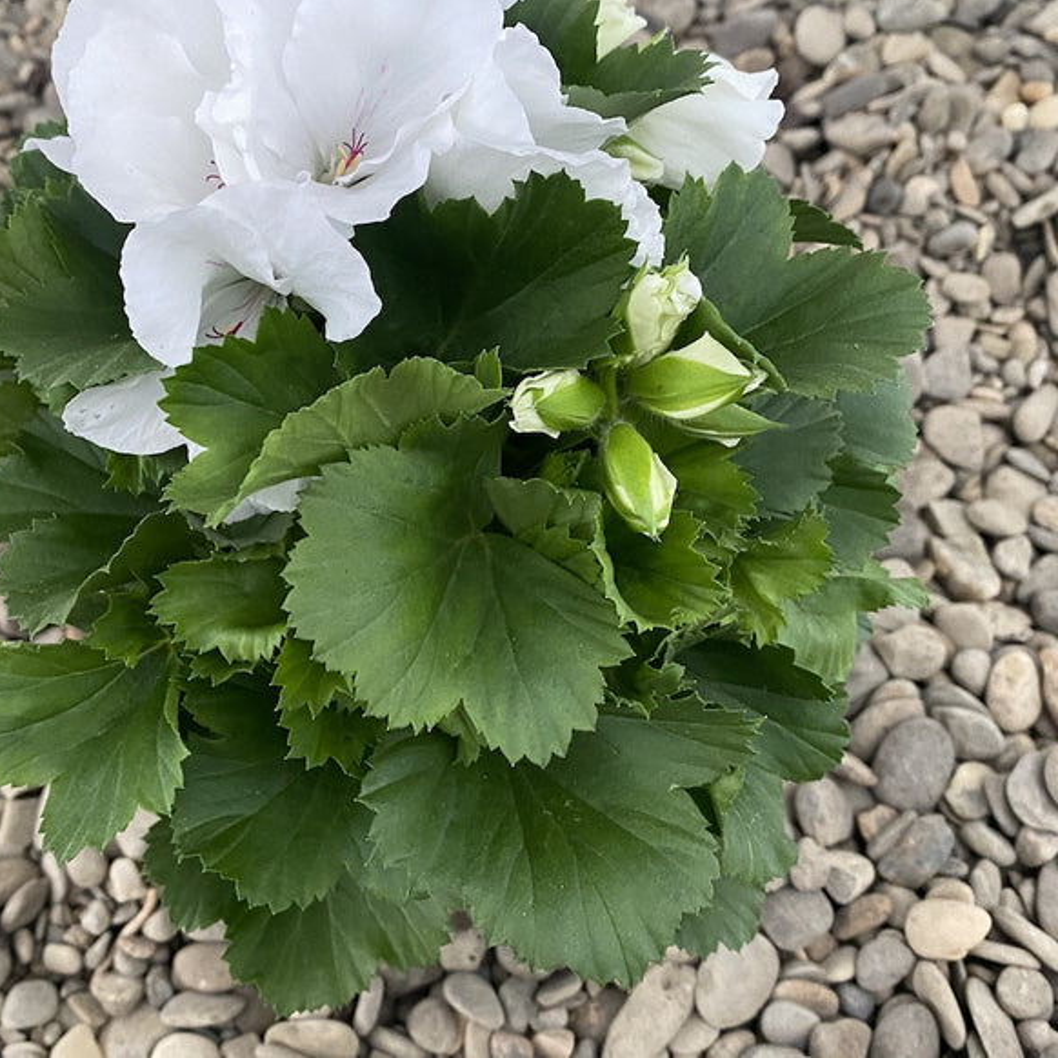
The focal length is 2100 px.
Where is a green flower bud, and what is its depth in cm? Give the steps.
Location: (693, 380)
Edge pixels: (628, 391), (760, 371)
Size in the image = sqrt((760 - 628)^2 + (391 - 371)^2) = 134 px
Actual size: about 2.4 cm
Distance from the camera = focal length * actual size / size in the image = 2100 * 2.4 / 134 = 37.6 cm
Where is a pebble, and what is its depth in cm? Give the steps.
Location: (913, 764)
Edge pixels: (897, 808), (929, 718)
Size in the image = sqrt((929 - 897)^2 + (808 - 718)^2) = 96 px
Actual size: about 2.6 cm
Distance from the camera = focal length * actual size / size in the image = 2100 * 2.6 / 96 = 56.9 cm
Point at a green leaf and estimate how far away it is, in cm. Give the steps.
Location: (564, 835)
Edge pixels: (375, 842), (706, 828)
Size in the image = sqrt((706 - 375)^2 + (842 - 828)^2) = 331 px
Actual size: about 6.6 cm
Distance from the camera = focal length * actual size / size in the image = 2100 * 6.6 / 331 = 41.9 cm
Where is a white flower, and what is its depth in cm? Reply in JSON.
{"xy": [142, 80], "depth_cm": 38.2}
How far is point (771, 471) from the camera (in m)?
0.438
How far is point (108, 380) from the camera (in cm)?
40.2
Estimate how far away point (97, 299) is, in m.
0.421
